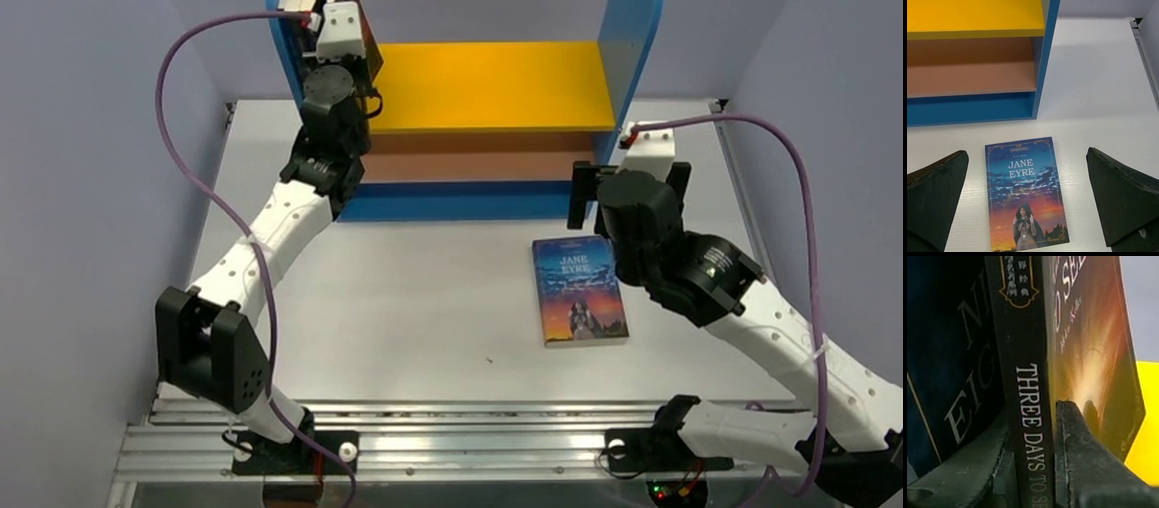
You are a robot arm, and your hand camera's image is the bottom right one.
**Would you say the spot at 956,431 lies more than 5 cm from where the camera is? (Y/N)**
Y

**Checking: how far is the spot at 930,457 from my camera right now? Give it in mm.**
~104 mm

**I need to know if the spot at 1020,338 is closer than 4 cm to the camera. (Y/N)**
N

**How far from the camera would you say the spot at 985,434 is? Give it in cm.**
~11.0 cm

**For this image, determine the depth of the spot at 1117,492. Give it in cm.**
~3.4 cm

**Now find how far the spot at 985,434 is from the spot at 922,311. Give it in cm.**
~3.6 cm

